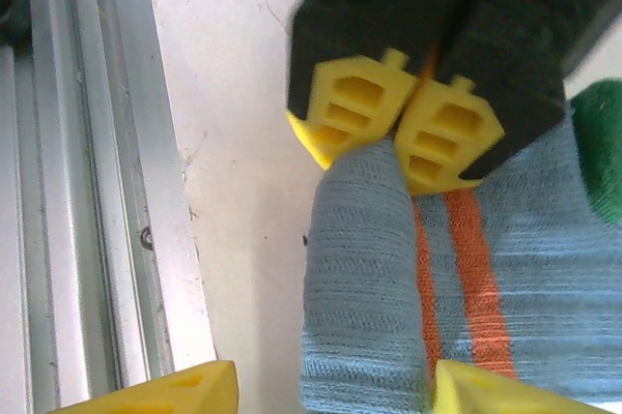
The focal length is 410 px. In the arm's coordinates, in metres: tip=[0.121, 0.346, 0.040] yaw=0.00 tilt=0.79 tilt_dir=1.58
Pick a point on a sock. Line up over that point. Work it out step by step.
Sock: at (365, 382)
Spot straight below the gripper: (335, 382)
Error right in the image ≈ 0.006 m
Error up in the image ≈ 0.000 m
Image right, in the arm's axes = (cos(yaw), sin(yaw)) = (cos(0.00), sin(0.00)) = (1.000, 0.000)
Image up, in the arm's axes = (-sin(yaw), cos(yaw)) = (0.000, 1.000)
Move = error right × image right + error up × image up = 0.006 × (1.000, 0.000) + 0.000 × (0.000, 1.000) = (0.006, 0.000) m
Goal = tip + move = (0.121, 0.346) + (0.006, 0.000) = (0.127, 0.346) m
Length of the move = √(0.006² + 0.000²) = 0.006 m
Lined up to begin with (within 0.02 m)? 0.006 < 0.02, so yes
